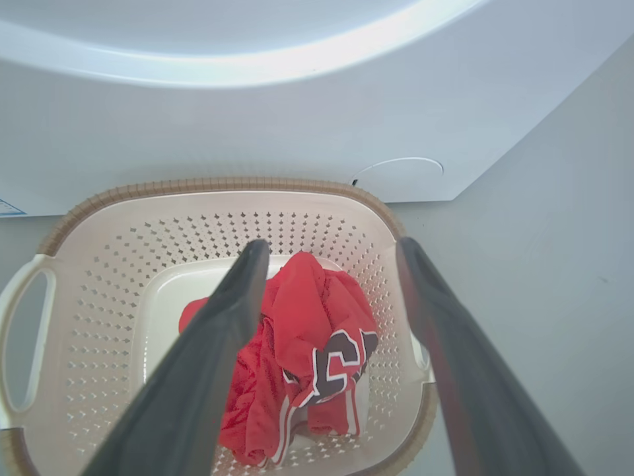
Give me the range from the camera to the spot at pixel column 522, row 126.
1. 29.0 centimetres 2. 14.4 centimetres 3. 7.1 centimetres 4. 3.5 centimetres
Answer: 1
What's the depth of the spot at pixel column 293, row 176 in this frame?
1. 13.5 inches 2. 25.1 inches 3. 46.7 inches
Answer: 1
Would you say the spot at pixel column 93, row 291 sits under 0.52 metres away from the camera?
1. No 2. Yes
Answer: 2
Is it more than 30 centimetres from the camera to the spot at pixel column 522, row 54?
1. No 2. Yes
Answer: 1
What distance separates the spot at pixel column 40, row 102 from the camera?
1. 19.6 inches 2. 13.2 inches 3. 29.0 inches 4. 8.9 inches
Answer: 4
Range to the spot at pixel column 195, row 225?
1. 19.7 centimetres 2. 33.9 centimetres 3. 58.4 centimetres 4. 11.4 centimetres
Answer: 2
